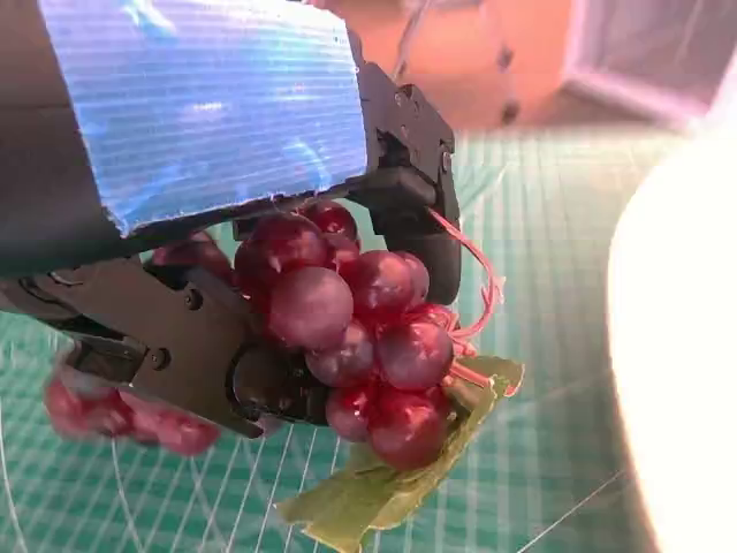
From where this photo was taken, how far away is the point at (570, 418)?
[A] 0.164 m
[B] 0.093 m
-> A
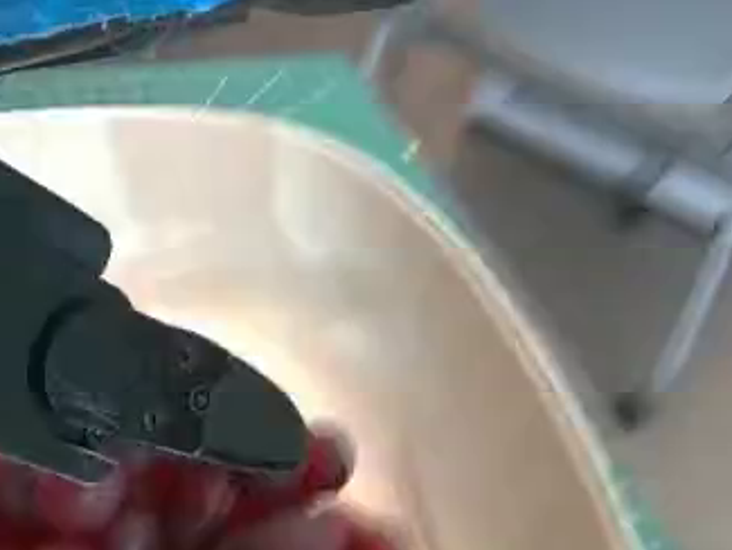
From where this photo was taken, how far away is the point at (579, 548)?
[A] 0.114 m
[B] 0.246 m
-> B
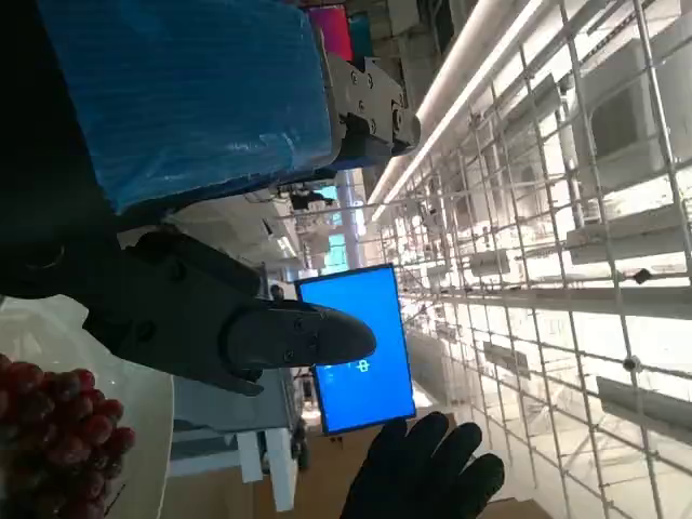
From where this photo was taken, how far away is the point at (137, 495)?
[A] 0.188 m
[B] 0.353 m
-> B
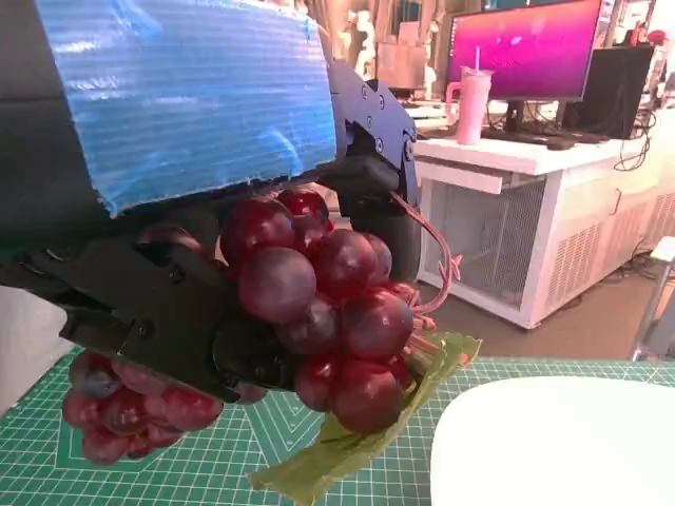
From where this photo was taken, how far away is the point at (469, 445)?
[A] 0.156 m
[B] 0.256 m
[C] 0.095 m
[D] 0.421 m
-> B
